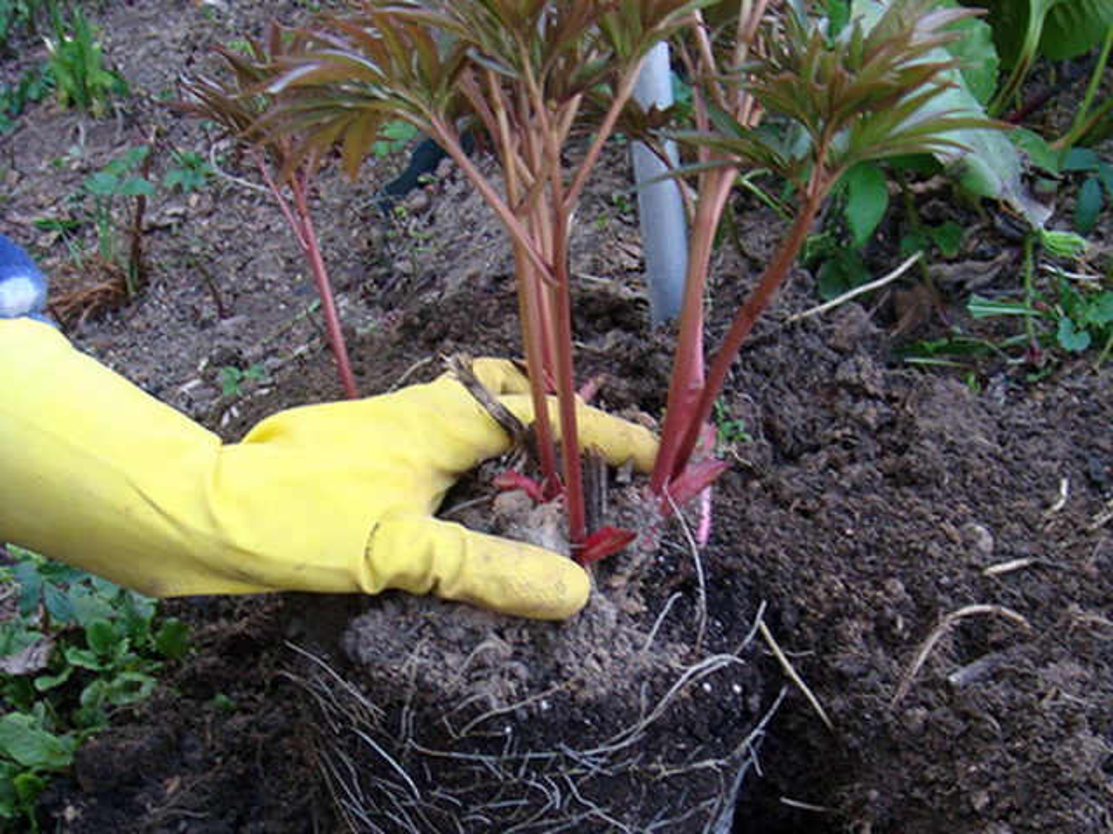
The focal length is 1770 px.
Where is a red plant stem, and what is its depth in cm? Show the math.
Location: (566, 388)
Edges: (559, 172), (576, 551)
Span in the image = √((576 − 559)² + (551 − 172)²) = 379 px
Physical span ≈ 16.1 cm
Depth = focal length × physical span ÷ span in the image = 1770 × 16.1 ÷ 379 = 75.2 cm
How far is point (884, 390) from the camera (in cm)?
93.0
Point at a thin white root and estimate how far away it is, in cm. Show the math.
Location: (941, 633)
Edges: (889, 702), (1002, 605)
Span in the image = √((1002 − 889)² + (702 − 605)²) = 149 px
Physical span ≈ 6.7 cm
Depth = focal length × physical span ÷ span in the image = 1770 × 6.7 ÷ 149 = 79.6 cm
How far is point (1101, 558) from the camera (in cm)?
82.3
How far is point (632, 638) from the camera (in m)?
0.759
